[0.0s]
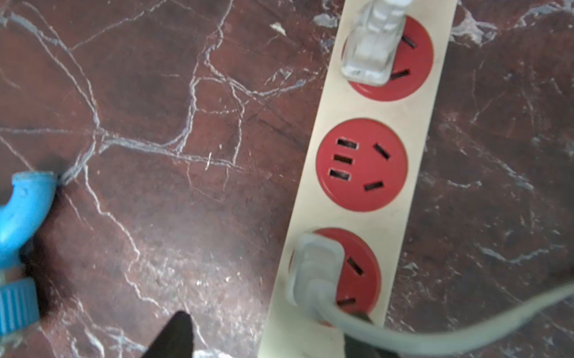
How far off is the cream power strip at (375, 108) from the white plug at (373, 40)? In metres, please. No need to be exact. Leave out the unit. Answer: 0.03
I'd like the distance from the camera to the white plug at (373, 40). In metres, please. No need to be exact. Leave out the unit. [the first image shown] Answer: 0.11
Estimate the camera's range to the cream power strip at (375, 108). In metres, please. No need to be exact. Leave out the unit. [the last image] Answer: 0.13
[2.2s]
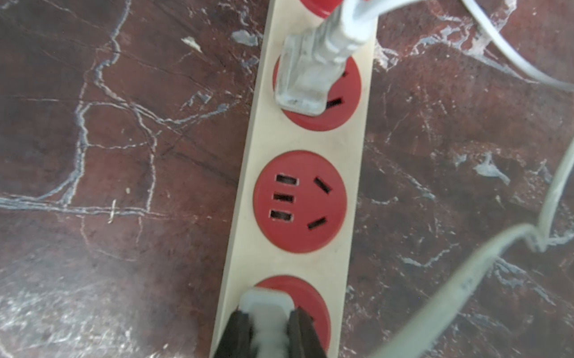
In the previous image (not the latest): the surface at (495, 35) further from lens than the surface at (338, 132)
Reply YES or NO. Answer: YES.
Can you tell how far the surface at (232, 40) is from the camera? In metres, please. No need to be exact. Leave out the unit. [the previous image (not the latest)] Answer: 0.16
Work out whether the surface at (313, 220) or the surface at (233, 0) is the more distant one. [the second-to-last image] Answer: surface at (233, 0)
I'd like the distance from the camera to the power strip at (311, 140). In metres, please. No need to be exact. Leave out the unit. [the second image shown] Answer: 0.12
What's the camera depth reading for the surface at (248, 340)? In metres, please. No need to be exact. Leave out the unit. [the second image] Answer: 0.08
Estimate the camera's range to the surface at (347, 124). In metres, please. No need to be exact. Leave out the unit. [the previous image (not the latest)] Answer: 0.13
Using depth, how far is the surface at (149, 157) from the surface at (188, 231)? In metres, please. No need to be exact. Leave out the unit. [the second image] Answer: 0.04
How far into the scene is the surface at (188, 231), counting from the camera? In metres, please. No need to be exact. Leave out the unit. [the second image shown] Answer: 0.13
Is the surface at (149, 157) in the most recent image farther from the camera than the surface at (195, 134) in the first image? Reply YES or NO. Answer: NO.
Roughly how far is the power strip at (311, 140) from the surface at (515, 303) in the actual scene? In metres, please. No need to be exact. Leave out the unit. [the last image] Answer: 0.16
